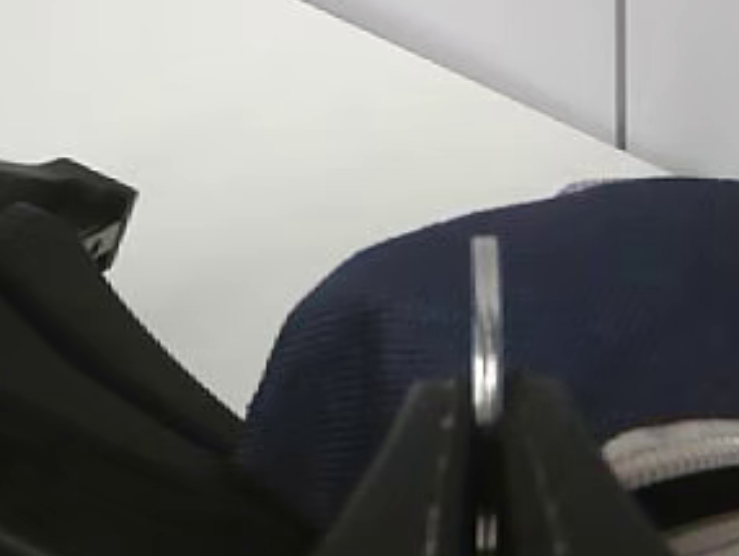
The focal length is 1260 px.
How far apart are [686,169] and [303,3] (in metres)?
0.257

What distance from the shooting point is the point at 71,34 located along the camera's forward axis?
73.3 centimetres

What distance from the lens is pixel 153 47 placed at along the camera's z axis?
2.330 ft

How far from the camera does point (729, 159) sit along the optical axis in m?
0.543

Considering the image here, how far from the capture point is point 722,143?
0.542 m

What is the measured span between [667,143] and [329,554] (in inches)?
19.95

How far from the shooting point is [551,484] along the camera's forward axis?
0.095 m

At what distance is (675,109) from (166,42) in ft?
0.987

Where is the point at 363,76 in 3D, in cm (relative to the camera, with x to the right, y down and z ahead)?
(-0.4, -10.5, 65.7)

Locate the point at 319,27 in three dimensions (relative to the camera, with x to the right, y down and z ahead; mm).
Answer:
(-28, -138, 697)

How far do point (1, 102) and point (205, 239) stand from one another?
177 mm

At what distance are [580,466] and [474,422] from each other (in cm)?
1.2

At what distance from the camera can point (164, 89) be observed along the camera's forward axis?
2.231 ft

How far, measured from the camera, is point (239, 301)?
0.556 m

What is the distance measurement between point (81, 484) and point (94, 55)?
21.78 inches

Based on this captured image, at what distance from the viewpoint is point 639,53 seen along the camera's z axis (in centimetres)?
54.8

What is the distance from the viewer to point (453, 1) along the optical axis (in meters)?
0.632

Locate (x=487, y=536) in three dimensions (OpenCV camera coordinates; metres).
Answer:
(0.010, 0.021, 0.105)
